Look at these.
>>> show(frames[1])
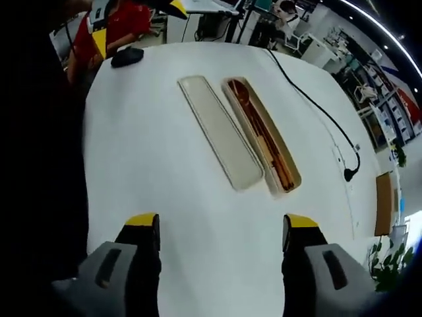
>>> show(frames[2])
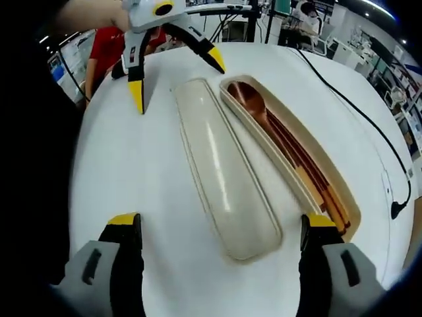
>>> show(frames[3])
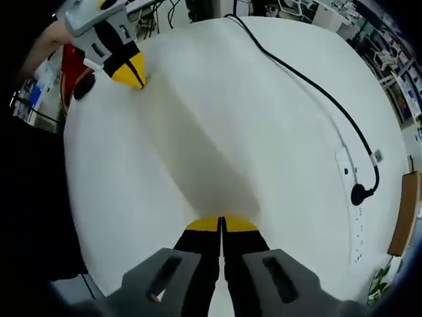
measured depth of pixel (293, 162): 163 millimeters
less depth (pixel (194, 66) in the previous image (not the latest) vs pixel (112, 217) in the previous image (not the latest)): pixel (112, 217) in the previous image (not the latest)
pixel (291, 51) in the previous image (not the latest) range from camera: 296 millimeters
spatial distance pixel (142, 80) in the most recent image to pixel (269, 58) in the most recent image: 225 millimeters
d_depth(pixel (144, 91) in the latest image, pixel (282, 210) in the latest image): 50 millimeters
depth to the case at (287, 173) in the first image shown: 206 millimeters
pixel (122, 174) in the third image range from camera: 169 millimeters
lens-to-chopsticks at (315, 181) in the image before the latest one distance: 114 millimeters
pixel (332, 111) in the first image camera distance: 360 millimeters
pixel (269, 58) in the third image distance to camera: 208 millimeters
